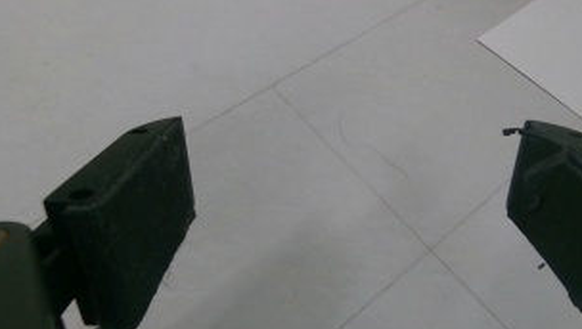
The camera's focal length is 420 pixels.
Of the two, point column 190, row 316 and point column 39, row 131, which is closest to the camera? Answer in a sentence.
I'd say point column 190, row 316.
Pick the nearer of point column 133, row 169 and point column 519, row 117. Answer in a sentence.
Point column 133, row 169 is closer.
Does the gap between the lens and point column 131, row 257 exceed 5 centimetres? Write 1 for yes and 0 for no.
1
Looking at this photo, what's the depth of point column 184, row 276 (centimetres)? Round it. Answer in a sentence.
The depth is 14 centimetres.
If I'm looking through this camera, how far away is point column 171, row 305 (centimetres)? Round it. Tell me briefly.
13 centimetres, roughly.
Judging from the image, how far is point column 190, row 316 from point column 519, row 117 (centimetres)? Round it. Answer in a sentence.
It comes to 15 centimetres.
